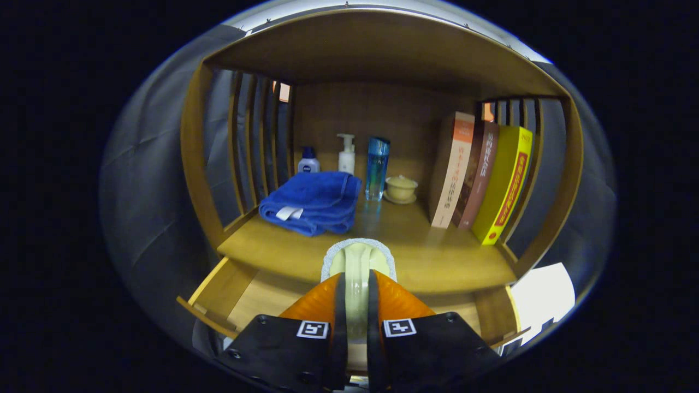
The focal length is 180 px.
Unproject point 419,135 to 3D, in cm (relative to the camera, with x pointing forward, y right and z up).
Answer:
(43.6, 17.9, 21.4)

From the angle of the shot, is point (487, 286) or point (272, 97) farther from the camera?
point (272, 97)

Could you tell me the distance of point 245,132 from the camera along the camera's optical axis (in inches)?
11.25

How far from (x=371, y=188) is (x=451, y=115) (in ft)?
0.963

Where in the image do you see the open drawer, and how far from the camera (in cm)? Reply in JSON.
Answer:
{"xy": [224, 289], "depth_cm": 22.1}

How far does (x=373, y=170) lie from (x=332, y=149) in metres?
0.143

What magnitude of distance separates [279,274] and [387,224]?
0.790ft

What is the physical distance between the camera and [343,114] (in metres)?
0.436

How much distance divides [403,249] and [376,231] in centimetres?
7.2

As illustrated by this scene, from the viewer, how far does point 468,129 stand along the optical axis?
0.841 ft

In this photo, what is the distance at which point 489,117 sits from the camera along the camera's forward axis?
322mm

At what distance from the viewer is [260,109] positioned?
30.0 centimetres

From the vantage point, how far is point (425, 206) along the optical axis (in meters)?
0.461

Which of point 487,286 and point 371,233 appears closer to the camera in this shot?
point 487,286

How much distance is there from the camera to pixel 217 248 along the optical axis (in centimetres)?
24.3

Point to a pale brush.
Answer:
[357,262]

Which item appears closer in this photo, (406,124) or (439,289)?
(439,289)

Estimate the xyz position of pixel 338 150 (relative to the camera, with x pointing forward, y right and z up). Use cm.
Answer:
(48.7, -4.5, 17.4)

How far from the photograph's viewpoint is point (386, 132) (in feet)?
1.467
